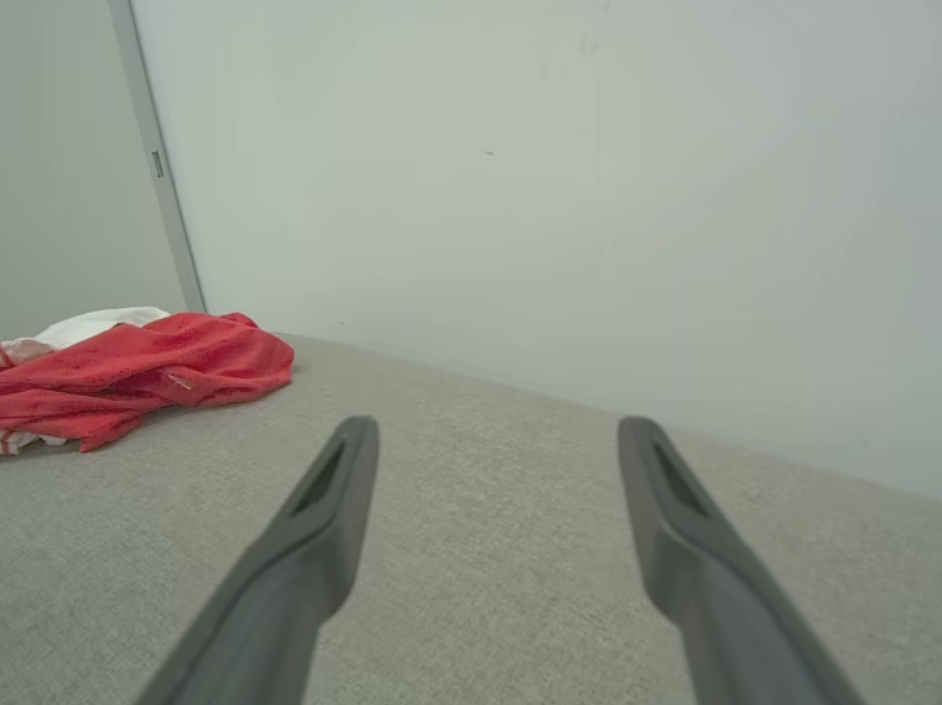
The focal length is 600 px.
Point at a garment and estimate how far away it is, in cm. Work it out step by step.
Pixel: (109, 375)
Edge pixels: (100, 334), (118, 439)
Size in the image = √((118 − 100)² + (439 − 334)²) = 107 px
Actual size ≈ 7.7 cm
Depth = focal length × actual size ÷ size in the image = 600 × 7.7 ÷ 107 = 43.2 cm
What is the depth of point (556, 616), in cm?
25.3
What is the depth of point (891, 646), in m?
0.235
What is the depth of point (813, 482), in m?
0.356
